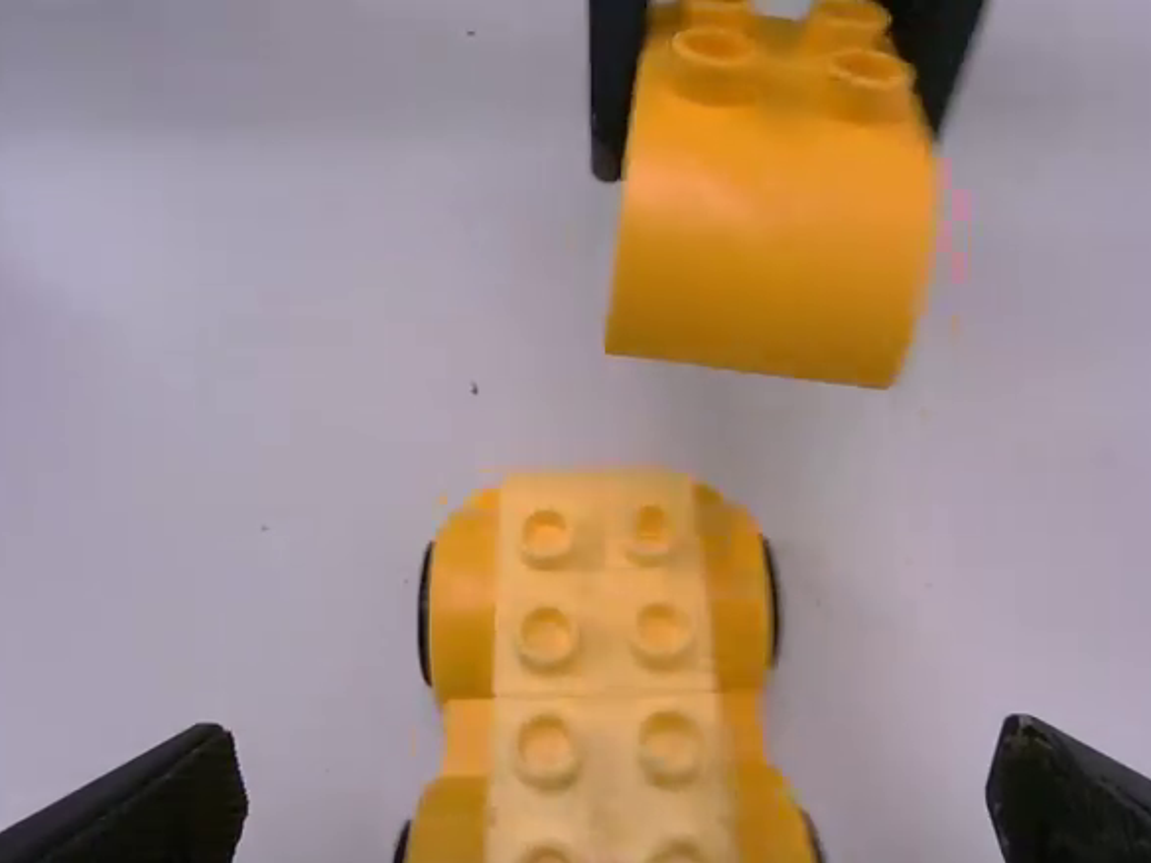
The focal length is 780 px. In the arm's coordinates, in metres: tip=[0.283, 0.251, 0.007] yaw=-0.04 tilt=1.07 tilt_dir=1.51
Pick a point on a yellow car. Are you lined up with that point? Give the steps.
Yellow car: pixel (606, 690)
Spot straight below the gripper: (611, 778)
Gap right in the image ≈ -0.001 m
Gap up in the image ≈ 0.012 m
Image right, in the arm's axes = (cos(yaw), sin(yaw)) = (cos(-0.04), sin(-0.04)) = (0.999, -0.040)
Image up, in the arm's axes = (-sin(yaw), cos(yaw)) = (0.040, 0.999)
Move = gap right × image right + gap up × image up = -0.001 × (0.999, -0.040) + 0.012 × (0.040, 0.999) = (-0.001, 0.012) m
Goal = tip + move = (0.283, 0.251) + (-0.001, 0.012) = (0.282, 0.263) m
Distance to move = √((-0.001)² + 0.012²) = 0.012 m
Lined up (within 0.02 m)? 0.012 < 0.02, so yes
